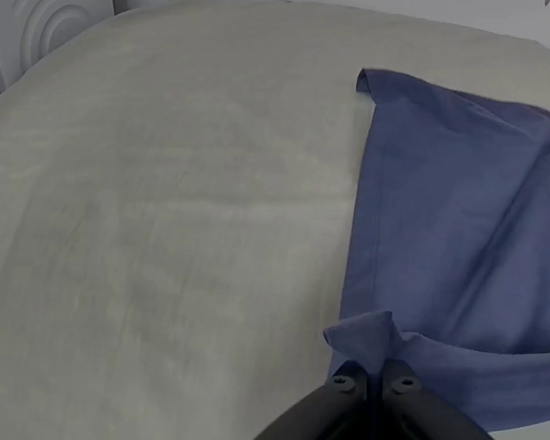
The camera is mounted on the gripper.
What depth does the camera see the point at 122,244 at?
24.8 cm

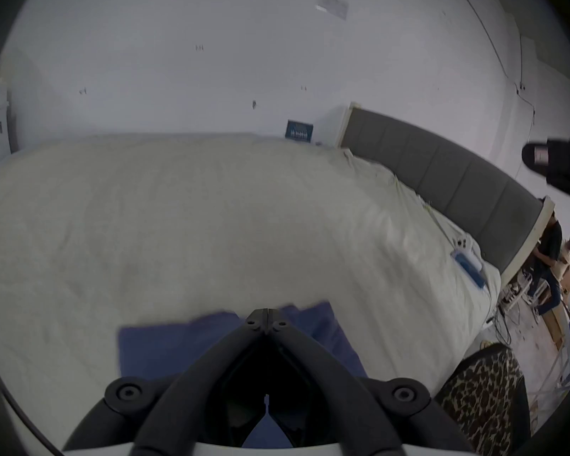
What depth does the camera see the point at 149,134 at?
76.6 cm

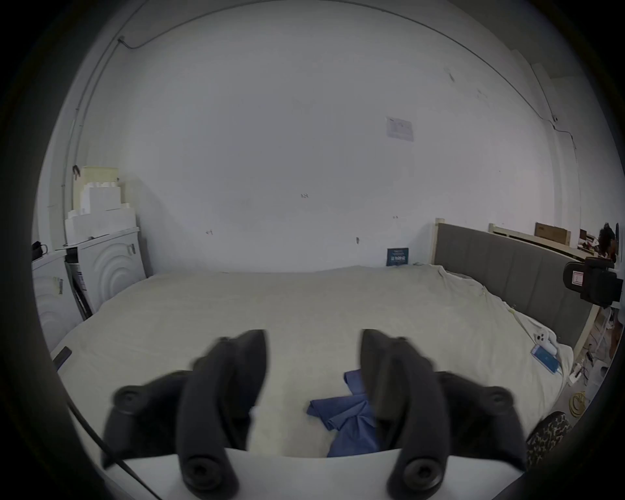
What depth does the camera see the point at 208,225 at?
109.5 cm

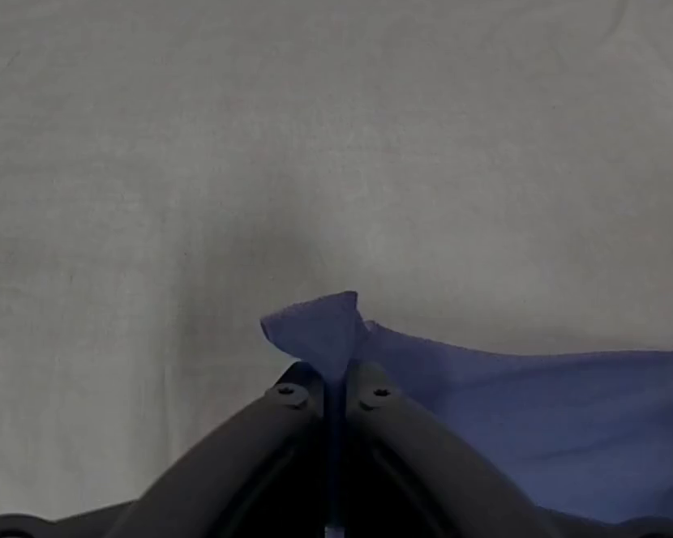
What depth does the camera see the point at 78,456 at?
20.6 cm

